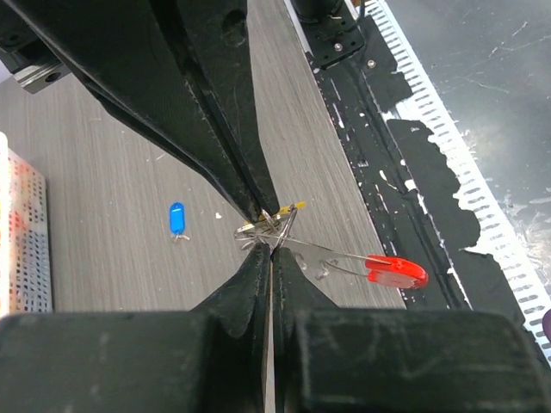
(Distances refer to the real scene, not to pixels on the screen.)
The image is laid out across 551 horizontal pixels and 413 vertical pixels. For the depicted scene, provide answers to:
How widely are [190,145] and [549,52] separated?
47.8 cm

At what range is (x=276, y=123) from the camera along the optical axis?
1.728ft

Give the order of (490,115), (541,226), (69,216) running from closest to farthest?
(541,226) < (490,115) < (69,216)

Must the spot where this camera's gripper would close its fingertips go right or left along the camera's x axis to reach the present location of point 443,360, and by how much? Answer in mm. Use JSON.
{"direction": "right", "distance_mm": 17}

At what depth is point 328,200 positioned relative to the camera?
1.530 feet

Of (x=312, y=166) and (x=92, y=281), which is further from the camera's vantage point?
(x=92, y=281)

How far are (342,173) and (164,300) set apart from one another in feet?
0.97

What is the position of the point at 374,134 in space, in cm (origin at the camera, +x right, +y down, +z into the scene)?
(12.5, -9.0, 46.7)

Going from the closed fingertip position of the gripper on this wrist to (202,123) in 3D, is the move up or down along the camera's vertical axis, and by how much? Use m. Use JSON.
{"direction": "up", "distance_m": 0.043}

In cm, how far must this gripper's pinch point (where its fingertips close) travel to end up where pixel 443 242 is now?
31.3

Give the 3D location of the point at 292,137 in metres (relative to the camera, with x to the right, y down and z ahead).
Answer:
(0.023, -0.095, 0.511)

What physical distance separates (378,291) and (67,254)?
494 mm

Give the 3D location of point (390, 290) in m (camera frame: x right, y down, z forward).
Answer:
(0.127, 0.093, 0.410)

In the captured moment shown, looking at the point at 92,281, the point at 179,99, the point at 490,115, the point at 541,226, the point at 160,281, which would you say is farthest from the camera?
the point at 92,281

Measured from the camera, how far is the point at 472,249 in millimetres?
389

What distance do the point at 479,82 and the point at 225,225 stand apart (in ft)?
1.18

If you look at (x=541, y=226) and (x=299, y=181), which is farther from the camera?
(x=299, y=181)

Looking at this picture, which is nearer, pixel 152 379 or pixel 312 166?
pixel 152 379

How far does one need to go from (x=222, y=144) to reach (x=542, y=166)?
402 mm

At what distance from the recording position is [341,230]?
1.475 ft

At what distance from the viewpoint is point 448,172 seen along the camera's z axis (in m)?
0.42

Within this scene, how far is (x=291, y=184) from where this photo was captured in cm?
49.1

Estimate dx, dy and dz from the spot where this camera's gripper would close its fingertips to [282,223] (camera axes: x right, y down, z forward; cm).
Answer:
(0.5, -1.2, 1.1)

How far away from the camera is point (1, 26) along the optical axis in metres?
0.09

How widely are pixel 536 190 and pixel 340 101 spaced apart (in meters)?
0.25

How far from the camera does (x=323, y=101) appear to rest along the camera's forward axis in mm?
509

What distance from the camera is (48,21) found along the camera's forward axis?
6.5 centimetres
